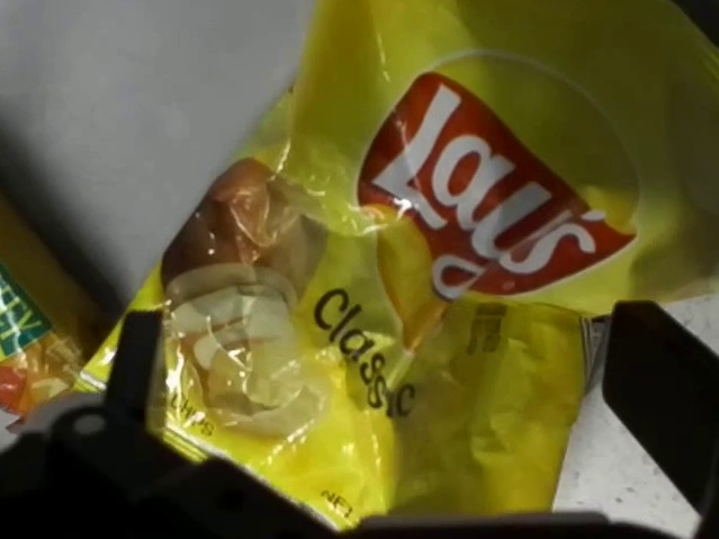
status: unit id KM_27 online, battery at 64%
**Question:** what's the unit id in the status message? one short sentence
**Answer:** the unit id is KM_27.

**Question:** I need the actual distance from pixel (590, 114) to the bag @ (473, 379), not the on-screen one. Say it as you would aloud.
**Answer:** Seven centimetres.

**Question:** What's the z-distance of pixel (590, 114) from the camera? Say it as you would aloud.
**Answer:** Sixteen centimetres.

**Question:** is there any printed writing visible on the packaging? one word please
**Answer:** yes

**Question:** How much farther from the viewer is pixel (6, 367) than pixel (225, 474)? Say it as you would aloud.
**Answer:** Twelve centimetres.

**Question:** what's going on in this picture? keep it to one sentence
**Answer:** a crinkled yellow bag of lay's classic chips sits between dark gripper fingers, with part of another colourful package at the left edge.

